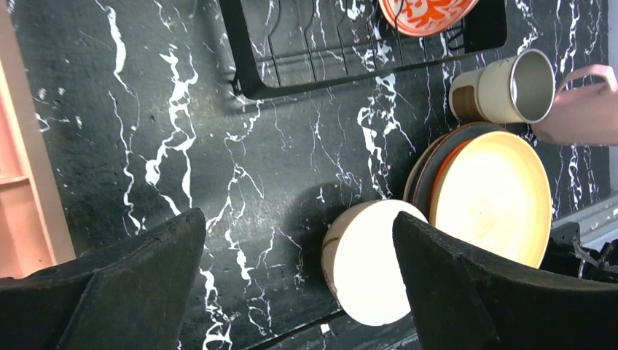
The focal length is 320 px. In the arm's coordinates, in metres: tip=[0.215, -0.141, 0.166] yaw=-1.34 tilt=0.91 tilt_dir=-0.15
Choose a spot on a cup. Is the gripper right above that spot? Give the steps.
Cup: at (501, 94)
Spot straight below the gripper: (227, 188)
Error right in the picture: about 0.270 m
Error up in the picture: about 0.096 m
Picture right, in the arm's axes = (cos(yaw), sin(yaw)) = (cos(-1.34), sin(-1.34)) = (0.229, -0.973)
Picture up, in the arm's axes = (-sin(yaw), cos(yaw)) = (0.973, 0.229)
Move = error right * picture right + error up * picture up = 0.270 * (0.229, -0.973) + 0.096 * (0.973, 0.229) = (0.155, -0.241) m
Target = tip + move = (0.215, -0.141) + (0.155, -0.241) = (0.370, -0.382) m
Length of the move = sqrt(0.155^2 + (-0.241)^2) = 0.287 m
Lined up (within 0.02 m)? 0.287 >= 0.02, so no
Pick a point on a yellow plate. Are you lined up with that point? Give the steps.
Yellow plate: at (492, 196)
Spot straight below the gripper: (227, 188)
Error right in the picture: about 0.308 m
Error up in the picture: about -0.017 m
Picture right, in the arm's axes = (cos(yaw), sin(yaw)) = (cos(-1.34), sin(-1.34)) = (0.229, -0.973)
Picture up, in the arm's axes = (-sin(yaw), cos(yaw)) = (0.973, 0.229)
Move = error right * picture right + error up * picture up = 0.308 * (0.229, -0.973) + (-0.017) * (0.973, 0.229) = (0.054, -0.304) m
Target = tip + move = (0.215, -0.141) + (0.054, -0.304) = (0.269, -0.445) m
Length of the move = sqrt(0.054^2 + (-0.304)^2) = 0.309 m
Lined up (within 0.02 m)? 0.309 >= 0.02, so no
